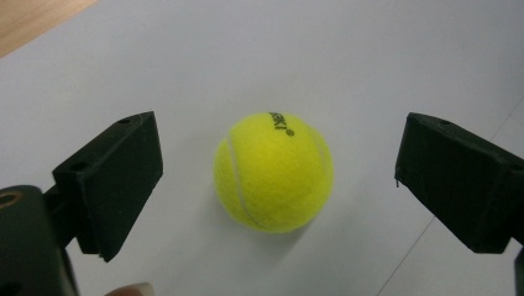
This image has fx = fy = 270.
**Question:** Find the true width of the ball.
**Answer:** 0.060 metres

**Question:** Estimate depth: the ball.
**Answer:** 0.120 metres

